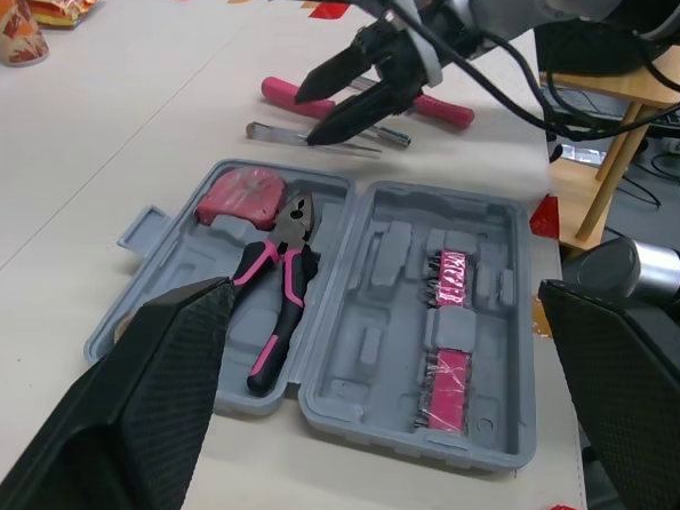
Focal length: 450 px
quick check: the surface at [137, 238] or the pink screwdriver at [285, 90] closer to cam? Pretty sure it's the surface at [137, 238].
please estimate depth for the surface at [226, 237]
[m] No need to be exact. The depth is 0.32 m.
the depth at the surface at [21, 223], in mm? The depth is 372 mm.
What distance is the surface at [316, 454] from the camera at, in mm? About 232 mm.
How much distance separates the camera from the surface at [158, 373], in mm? Depth: 65 mm.
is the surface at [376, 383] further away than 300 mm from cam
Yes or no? no
